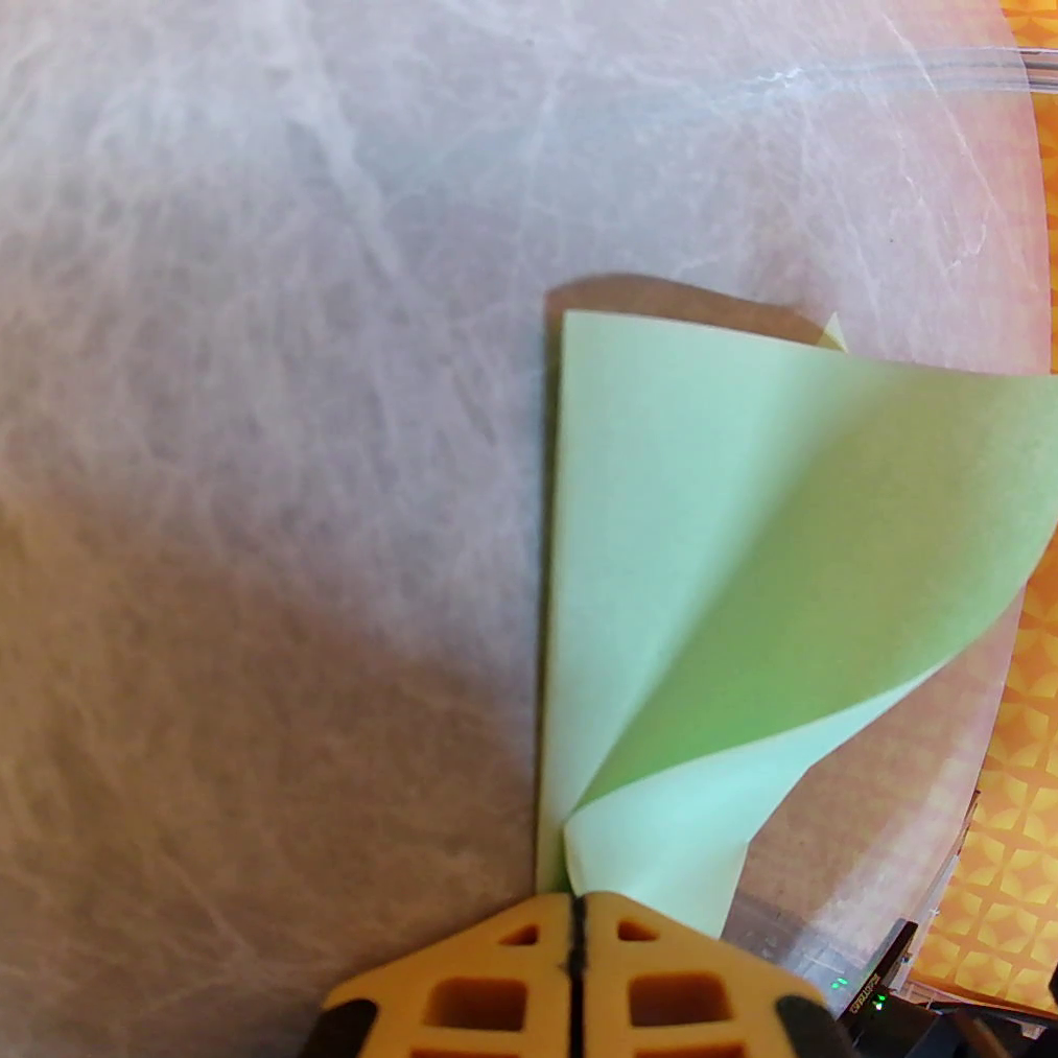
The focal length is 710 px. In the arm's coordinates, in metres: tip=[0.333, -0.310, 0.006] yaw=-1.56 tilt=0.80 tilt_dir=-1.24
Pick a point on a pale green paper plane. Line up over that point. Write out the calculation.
Pale green paper plane: pixel (685, 545)
Where the gripper would land: (515, 883)
Error right in the picture ≈ 0.022 m
Error up in the picture ≈ 0.047 m
Picture right, in the arm's axes = (cos(yaw), sin(yaw)) = (cos(-1.56), sin(-1.56)) = (0.011, -1.000)
Picture up, in the arm's axes = (-sin(yaw), cos(yaw)) = (1.000, 0.011)
Move = error right × picture right + error up × picture up = 0.022 × (0.011, -1.000) + 0.047 × (1.000, 0.011) = (0.047, -0.021) m
Goal = tip + move = (0.333, -0.310) + (0.047, -0.021) = (0.380, -0.331) m
Distance to move = √(0.047² + (-0.021)²) = 0.051 m
Already lined up (within 0.02 m)? 0.051 ≥ 0.02, so no
